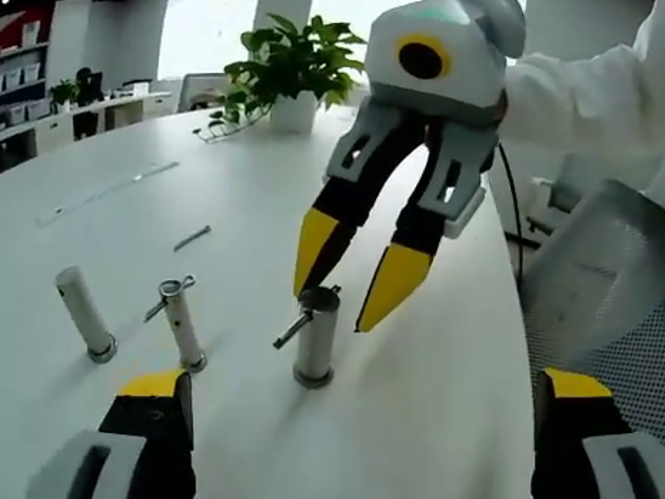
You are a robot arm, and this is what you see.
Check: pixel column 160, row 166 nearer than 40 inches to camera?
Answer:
Yes
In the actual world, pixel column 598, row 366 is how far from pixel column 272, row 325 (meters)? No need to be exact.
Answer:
0.26 meters
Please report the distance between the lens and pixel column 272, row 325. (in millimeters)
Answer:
214 millimeters
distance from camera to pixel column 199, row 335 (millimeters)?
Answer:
195 millimeters
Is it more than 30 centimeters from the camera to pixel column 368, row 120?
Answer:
No
